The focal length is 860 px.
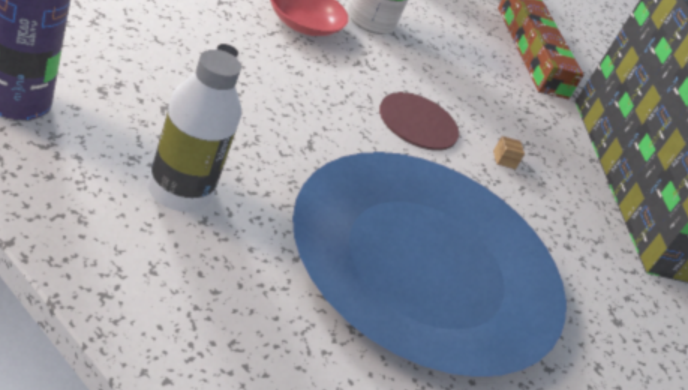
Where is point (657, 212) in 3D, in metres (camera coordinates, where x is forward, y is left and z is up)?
(0.820, -0.303, -0.017)

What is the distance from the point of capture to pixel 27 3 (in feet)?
1.986

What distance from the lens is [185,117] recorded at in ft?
2.013

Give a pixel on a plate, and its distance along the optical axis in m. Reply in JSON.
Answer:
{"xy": [429, 264], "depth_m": 0.715}

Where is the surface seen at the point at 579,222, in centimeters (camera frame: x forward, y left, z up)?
(84.2, -23.3, -2.7)

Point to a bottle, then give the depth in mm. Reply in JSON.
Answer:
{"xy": [197, 134], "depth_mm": 619}

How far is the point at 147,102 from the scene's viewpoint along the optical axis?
74.9 centimetres

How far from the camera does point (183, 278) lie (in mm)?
622

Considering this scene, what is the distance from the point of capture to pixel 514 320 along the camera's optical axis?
69.4 cm

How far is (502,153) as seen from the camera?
857mm

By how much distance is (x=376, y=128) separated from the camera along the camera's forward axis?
0.840 meters

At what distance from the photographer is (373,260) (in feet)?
2.285
